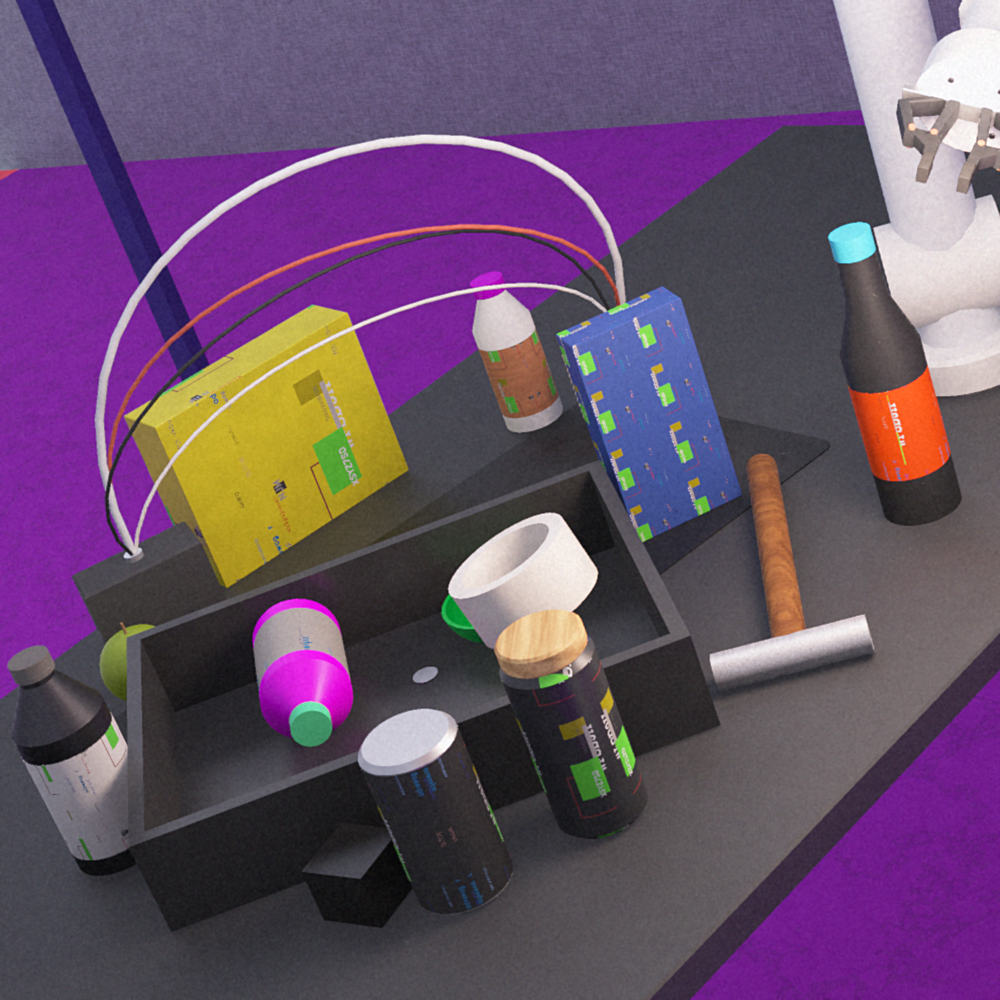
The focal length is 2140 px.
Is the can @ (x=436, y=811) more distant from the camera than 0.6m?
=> Yes.
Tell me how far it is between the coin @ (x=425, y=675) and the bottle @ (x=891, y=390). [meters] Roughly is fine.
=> About 0.4m.
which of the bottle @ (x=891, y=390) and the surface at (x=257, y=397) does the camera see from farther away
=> That would be the surface at (x=257, y=397).
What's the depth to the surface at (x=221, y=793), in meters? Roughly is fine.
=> About 1.6m.
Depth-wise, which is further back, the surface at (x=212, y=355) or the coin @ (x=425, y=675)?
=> The surface at (x=212, y=355).
